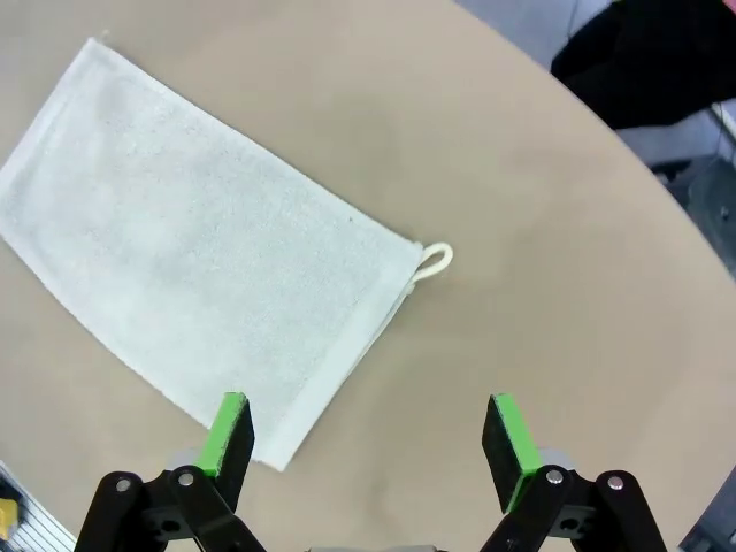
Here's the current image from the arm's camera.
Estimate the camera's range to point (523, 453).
10.2 cm
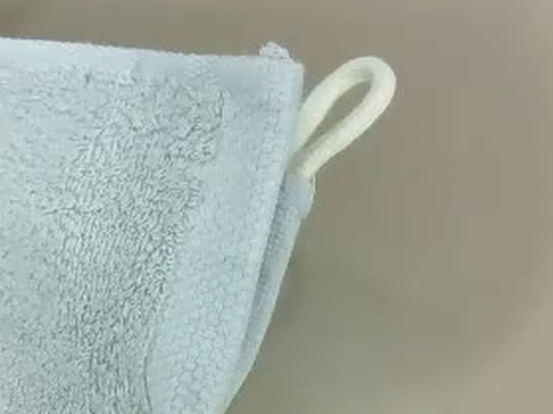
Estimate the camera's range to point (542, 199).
29.2 cm
